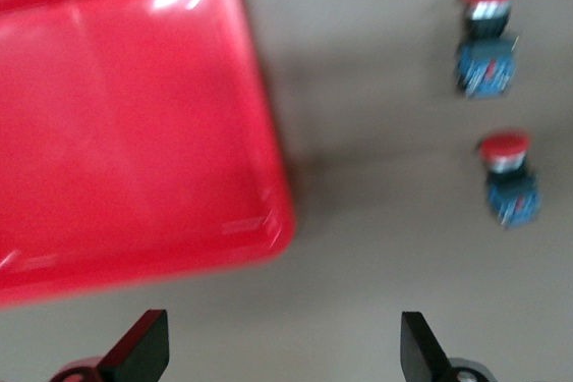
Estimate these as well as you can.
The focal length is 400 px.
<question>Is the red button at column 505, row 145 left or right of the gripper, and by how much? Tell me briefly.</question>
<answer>Something like 174 mm right.</answer>
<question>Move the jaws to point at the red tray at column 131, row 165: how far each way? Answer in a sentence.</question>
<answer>Adjust 150 mm left and 50 mm up.</answer>
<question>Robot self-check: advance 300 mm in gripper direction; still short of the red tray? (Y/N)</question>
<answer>N</answer>
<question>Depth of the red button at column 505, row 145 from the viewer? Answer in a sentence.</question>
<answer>That's 331 mm.</answer>
